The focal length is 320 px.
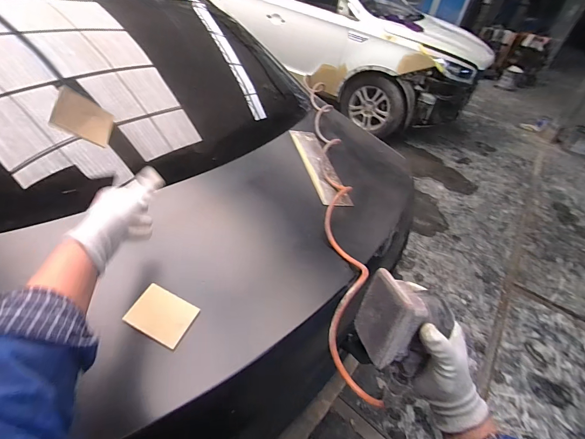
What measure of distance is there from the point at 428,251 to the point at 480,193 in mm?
690

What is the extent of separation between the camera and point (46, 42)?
2.076 m

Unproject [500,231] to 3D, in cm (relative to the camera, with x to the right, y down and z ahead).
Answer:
(144.4, 7.4, 231.4)

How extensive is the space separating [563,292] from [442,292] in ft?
2.831

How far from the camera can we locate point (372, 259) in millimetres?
709

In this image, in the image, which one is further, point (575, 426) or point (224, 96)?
point (224, 96)

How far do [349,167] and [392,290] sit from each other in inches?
26.13

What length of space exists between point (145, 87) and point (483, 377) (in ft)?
8.935

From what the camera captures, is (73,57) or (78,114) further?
(73,57)

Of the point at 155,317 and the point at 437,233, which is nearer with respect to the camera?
the point at 155,317

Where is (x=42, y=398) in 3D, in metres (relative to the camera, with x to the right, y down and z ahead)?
(-0.215, 0.153, 0.263)

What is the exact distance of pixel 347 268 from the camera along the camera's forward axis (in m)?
0.673

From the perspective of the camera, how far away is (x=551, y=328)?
190.3 centimetres

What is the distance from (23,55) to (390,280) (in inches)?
106.51

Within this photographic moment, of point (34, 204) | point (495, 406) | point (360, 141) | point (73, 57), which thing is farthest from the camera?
point (73, 57)

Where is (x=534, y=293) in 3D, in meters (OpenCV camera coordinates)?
(1.544, 0.469, 2.157)

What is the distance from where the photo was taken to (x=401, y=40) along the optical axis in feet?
8.083

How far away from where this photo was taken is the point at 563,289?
6.834 ft

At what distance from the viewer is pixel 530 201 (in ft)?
7.557

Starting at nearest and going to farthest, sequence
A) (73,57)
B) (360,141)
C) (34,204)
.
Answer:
1. (360,141)
2. (34,204)
3. (73,57)

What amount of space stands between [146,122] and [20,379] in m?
1.993

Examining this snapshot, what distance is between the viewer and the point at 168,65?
2.480m

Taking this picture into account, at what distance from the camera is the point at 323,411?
974mm
